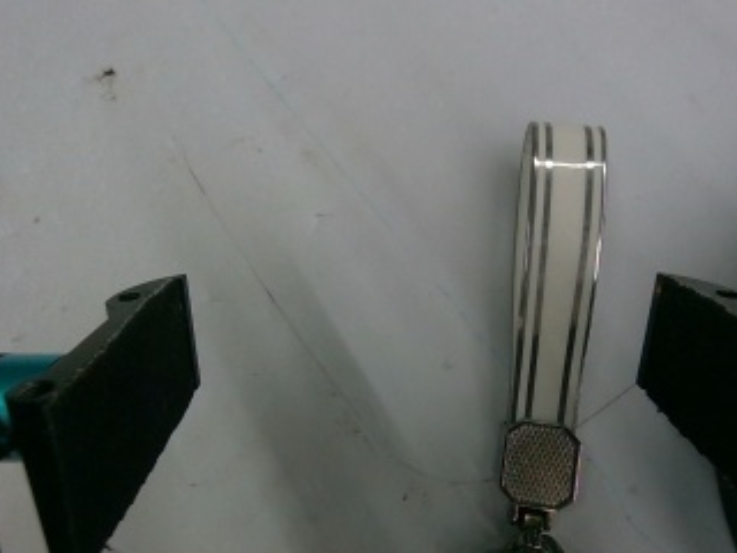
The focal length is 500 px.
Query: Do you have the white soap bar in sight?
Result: no
Query: what depth is the knurled metal fitting at
Give it in inches. Leave out the unit.
Result: 4.2
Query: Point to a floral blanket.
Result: not found
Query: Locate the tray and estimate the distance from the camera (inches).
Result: no tray in this image
